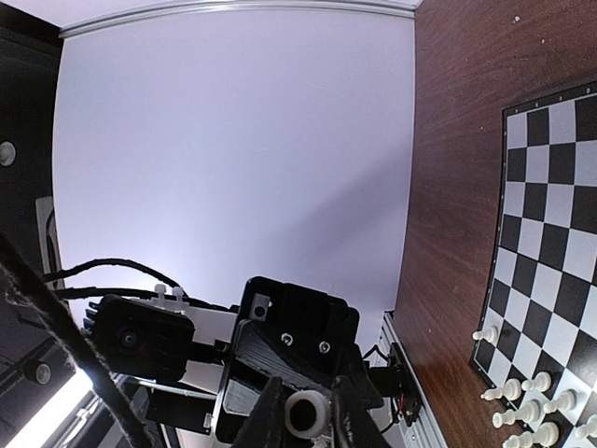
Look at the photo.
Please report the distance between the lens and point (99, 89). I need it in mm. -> 648 millimetres
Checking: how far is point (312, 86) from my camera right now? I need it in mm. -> 649 millimetres
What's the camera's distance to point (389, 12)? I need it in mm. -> 608 millimetres
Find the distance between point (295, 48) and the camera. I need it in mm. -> 637 millimetres
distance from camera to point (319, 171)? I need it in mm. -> 674 millimetres
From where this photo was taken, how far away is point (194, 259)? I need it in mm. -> 712 millimetres
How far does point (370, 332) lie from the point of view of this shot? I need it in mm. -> 739 millimetres
